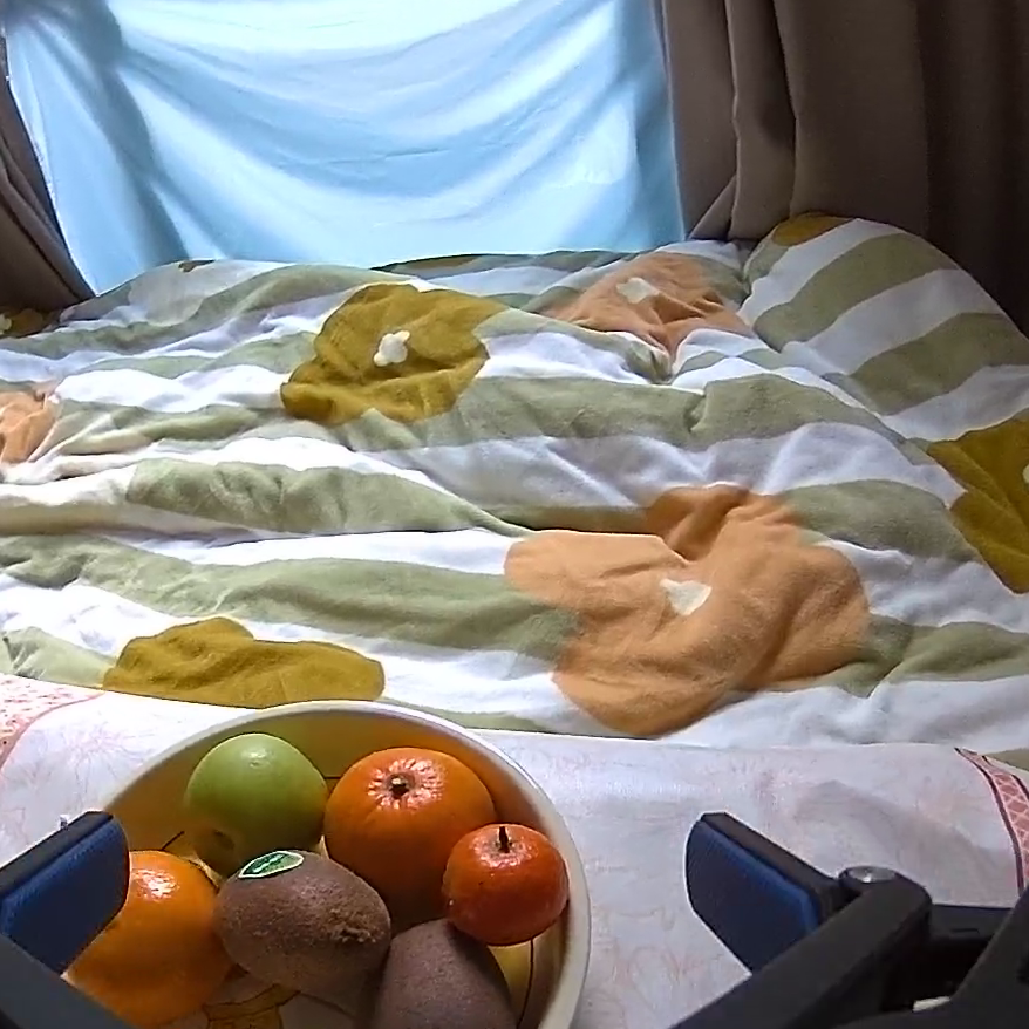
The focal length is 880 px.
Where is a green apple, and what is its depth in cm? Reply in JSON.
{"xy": [253, 795], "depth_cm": 29.7}
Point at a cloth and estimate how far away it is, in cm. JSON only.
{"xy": [429, 81], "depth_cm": 123.9}
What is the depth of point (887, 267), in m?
0.820
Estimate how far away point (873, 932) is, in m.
0.074
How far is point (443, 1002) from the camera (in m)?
0.234
